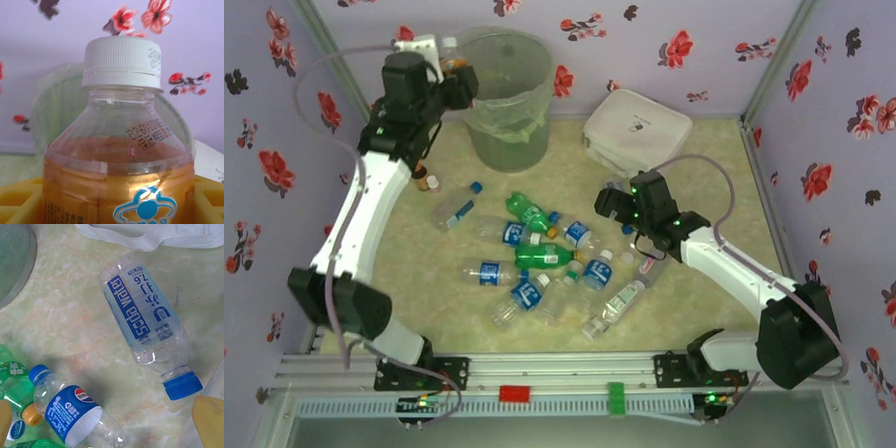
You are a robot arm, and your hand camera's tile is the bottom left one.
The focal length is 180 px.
how far is the blue-capped bottle at (148,324) in front of gripper along the direction its pointing
No need to be exact. Approx. 9 centimeters
vertical gripper-frame offset to the blue-capped bottle at (148,324)? No need to be exact. 1 centimeter up
gripper to the blue-capped bottle at (148,324): go left or go right? Right
